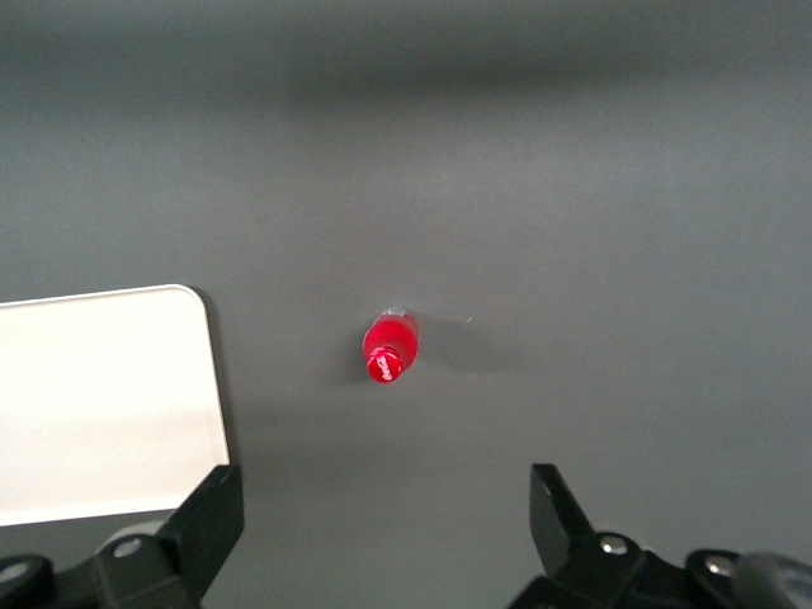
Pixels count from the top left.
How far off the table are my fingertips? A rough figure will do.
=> 42 cm
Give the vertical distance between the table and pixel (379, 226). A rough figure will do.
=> 0 cm
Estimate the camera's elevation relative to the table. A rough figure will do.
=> 57 cm
